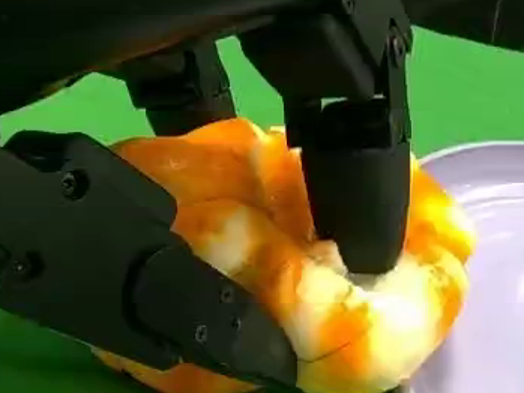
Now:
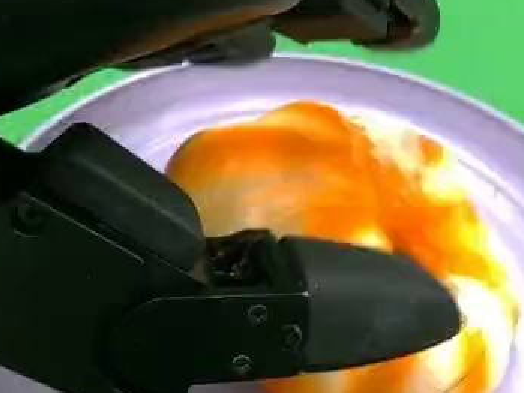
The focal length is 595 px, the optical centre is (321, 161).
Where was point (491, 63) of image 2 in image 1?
out of view
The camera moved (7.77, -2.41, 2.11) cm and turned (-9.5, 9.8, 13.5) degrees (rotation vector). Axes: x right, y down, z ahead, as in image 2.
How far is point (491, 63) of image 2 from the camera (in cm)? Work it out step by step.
In image 1: out of view, so can't triangulate
Depth ≈ 32.0 cm
